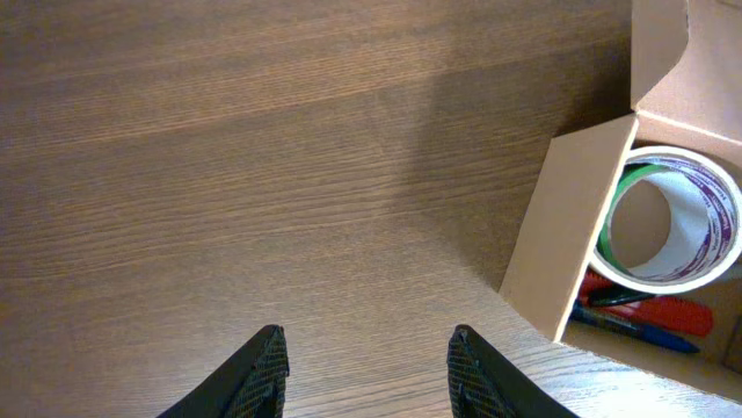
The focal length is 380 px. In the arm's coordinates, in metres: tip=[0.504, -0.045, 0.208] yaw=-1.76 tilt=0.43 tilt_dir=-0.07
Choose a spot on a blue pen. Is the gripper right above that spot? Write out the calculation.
Blue pen: pixel (645, 332)
Going straight down, the gripper lands at: (385, 243)
Gap right in the picture ≈ 0.206 m
Gap up in the picture ≈ -0.066 m
Picture right, in the arm's axes = (cos(yaw), sin(yaw)) = (cos(-1.76), sin(-1.76)) = (-0.188, -0.982)
Picture up, in the arm's axes = (-sin(yaw), cos(yaw)) = (0.982, -0.188)
Move = gap right * picture right + gap up * picture up = 0.206 * (-0.188, -0.982) + (-0.066) * (0.982, -0.188) = (-0.104, -0.190) m
Target = tip + move = (0.504, -0.045) + (-0.104, -0.190) = (0.400, -0.235) m
Length of the move = sqrt((-0.104)^2 + (-0.190)^2) = 0.217 m
Lined up (within 0.02 m)? 0.217 >= 0.02, so no
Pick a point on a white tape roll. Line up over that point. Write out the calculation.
White tape roll: pixel (702, 249)
Going straight down, the gripper lands at: (385, 243)
Gap right in the picture ≈ 0.214 m
Gap up in the picture ≈ 0.005 m
Picture right, in the arm's axes = (cos(yaw), sin(yaw)) = (cos(-1.76), sin(-1.76)) = (-0.188, -0.982)
Picture up, in the arm's axes = (-sin(yaw), cos(yaw)) = (0.982, -0.188)
Move = gap right * picture right + gap up * picture up = 0.214 * (-0.188, -0.982) + 0.005 * (0.982, -0.188) = (-0.035, -0.211) m
Target = tip + move = (0.504, -0.045) + (-0.035, -0.211) = (0.469, -0.256) m
Length of the move = sqrt((-0.035)^2 + (-0.211)^2) = 0.214 m
Lined up before moving (within 0.02 m)? 0.214 >= 0.02, so no
